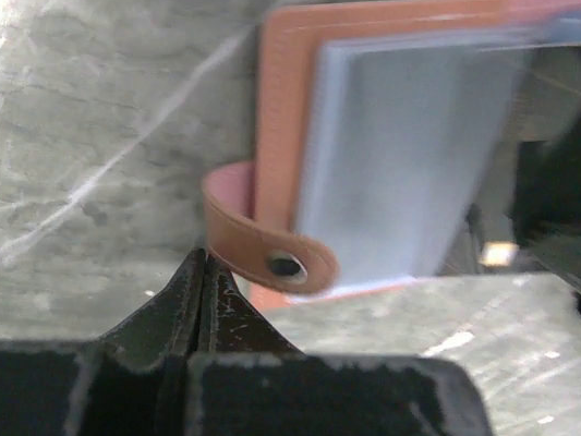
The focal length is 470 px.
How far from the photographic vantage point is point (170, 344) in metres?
0.076

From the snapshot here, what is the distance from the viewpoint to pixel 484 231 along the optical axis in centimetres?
16.4

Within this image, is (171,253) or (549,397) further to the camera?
(549,397)

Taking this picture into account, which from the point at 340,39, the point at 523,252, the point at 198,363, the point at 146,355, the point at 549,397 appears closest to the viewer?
the point at 198,363

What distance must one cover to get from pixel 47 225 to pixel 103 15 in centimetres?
6.1

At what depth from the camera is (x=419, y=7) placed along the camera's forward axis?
11.2cm

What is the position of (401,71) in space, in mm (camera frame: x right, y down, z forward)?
(27, -36, 118)

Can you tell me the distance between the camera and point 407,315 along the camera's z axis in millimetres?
211

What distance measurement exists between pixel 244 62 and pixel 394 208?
0.065 metres

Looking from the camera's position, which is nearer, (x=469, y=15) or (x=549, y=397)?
(x=469, y=15)

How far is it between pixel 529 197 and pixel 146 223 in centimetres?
11.8

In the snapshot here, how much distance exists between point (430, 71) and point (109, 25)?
0.077 meters

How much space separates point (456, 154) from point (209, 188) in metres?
0.071

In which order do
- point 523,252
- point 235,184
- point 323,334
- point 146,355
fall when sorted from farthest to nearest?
point 323,334 → point 523,252 → point 235,184 → point 146,355

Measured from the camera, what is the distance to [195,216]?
138 millimetres

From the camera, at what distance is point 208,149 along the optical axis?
12.4 cm

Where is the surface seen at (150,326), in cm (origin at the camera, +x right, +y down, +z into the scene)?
(-2.6, 2.0, 8.4)

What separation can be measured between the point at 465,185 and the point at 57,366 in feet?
0.452

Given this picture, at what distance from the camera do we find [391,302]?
0.201 meters

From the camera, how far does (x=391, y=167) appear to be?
13.7 centimetres

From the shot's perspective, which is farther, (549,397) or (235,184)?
(549,397)

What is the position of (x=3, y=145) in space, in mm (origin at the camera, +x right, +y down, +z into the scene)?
(-69, -17, 105)

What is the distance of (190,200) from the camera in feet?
0.437
